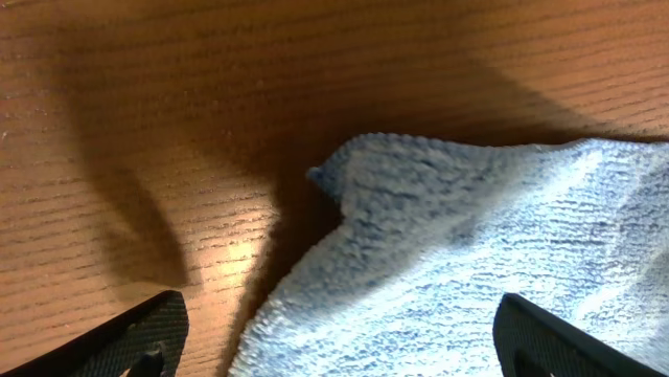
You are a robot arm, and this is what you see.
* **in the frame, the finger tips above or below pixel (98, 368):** above
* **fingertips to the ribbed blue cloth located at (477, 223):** 5 cm right / 1 cm up / 3 cm forward
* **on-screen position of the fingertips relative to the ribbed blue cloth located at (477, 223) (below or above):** below
